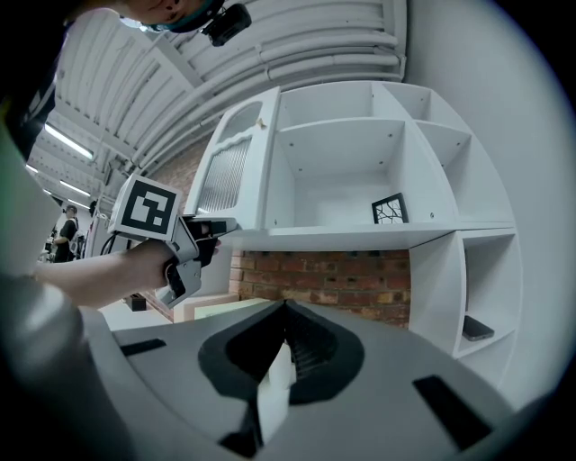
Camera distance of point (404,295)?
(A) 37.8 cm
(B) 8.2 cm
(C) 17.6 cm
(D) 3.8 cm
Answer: (A) 37.8 cm
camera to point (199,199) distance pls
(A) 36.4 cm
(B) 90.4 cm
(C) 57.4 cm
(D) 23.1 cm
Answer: (A) 36.4 cm
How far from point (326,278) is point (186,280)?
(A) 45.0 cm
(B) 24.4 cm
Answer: (A) 45.0 cm
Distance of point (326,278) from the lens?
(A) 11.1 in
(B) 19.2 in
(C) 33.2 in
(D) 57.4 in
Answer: (B) 19.2 in
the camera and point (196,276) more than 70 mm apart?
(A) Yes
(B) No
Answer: (A) Yes
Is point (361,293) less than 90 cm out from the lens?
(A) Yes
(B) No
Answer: (A) Yes
